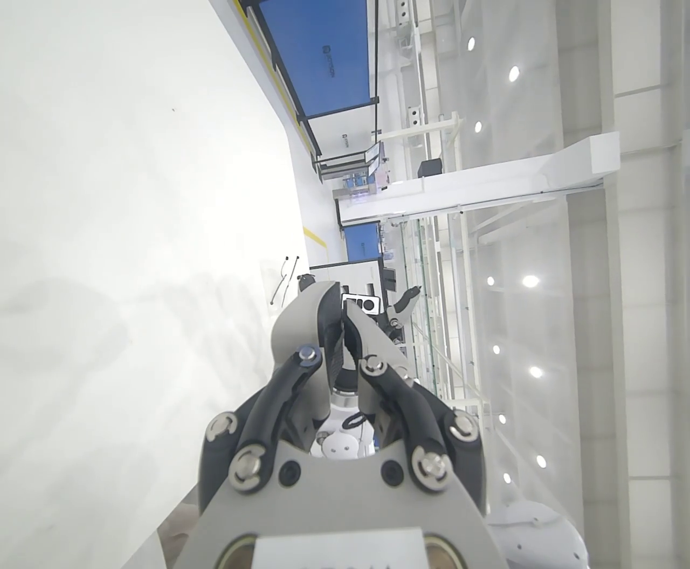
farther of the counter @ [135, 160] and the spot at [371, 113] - The spot at [371, 113].
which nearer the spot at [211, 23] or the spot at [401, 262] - The spot at [211, 23].
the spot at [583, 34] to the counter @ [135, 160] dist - 4.57 m.
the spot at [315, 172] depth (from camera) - 3.30 m.
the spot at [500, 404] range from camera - 4.49 m.
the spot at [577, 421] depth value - 3.12 m.
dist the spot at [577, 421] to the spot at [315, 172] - 4.80 m.
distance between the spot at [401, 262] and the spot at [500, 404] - 3.30 m.
